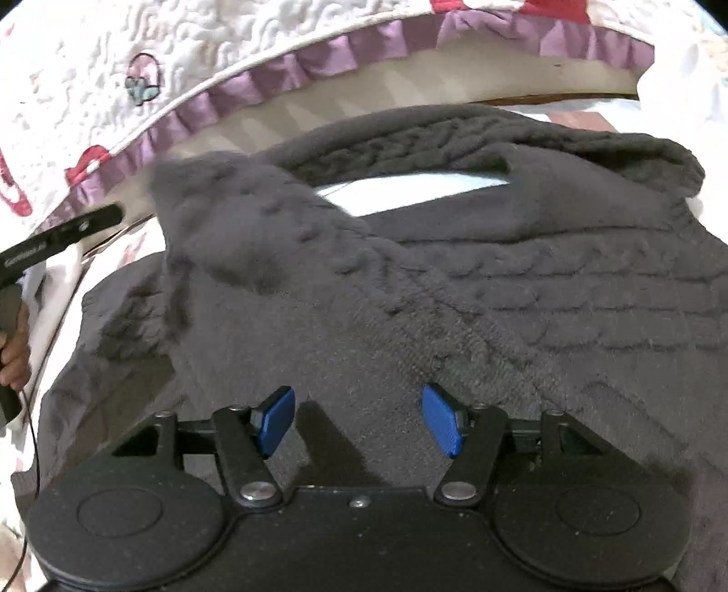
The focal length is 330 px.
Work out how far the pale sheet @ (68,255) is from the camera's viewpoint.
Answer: Maybe 466 mm.
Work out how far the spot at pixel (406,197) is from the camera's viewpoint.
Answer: Maybe 264 mm.
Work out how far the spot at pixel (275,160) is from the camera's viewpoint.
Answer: Maybe 285 mm.
